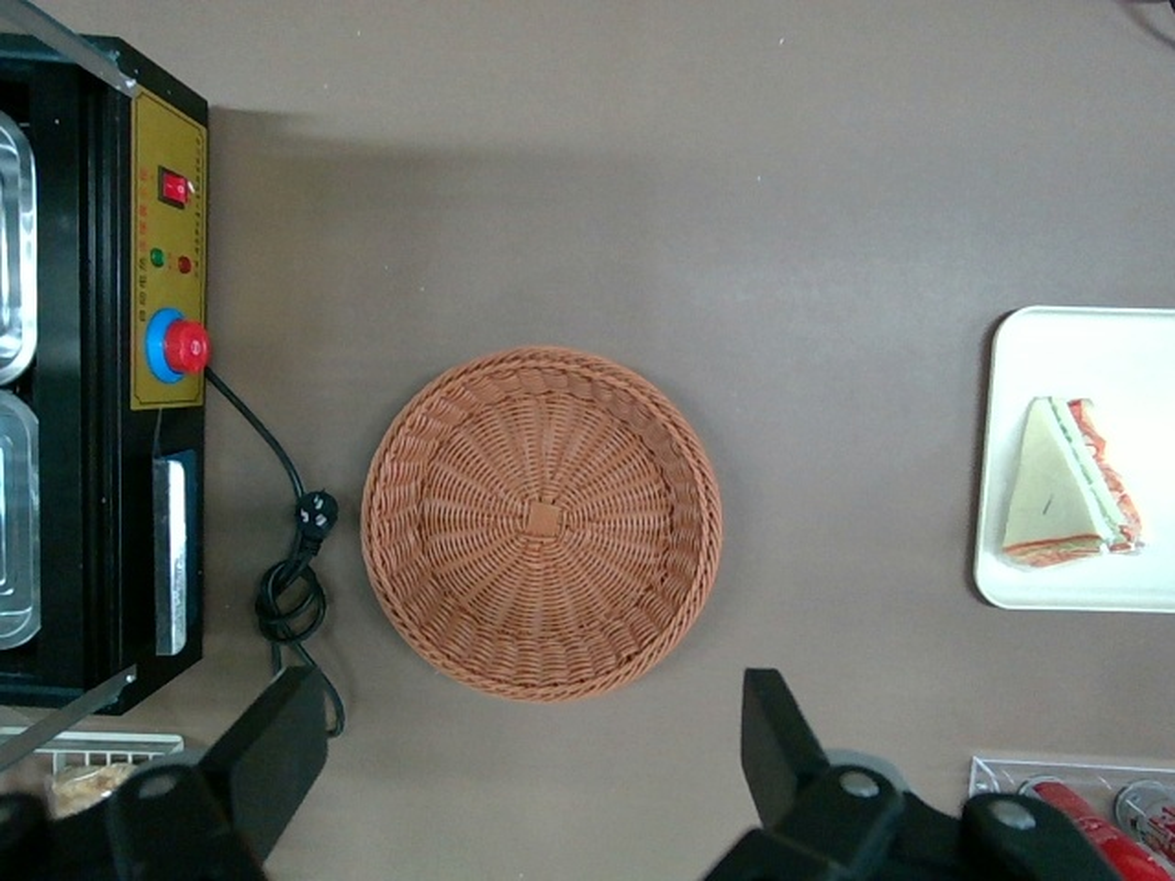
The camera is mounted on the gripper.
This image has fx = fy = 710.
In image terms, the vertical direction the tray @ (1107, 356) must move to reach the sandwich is down.
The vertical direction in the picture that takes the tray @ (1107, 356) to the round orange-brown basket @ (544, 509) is down.
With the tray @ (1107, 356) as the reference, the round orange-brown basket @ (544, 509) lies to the left in the picture.
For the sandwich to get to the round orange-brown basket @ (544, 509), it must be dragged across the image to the left.
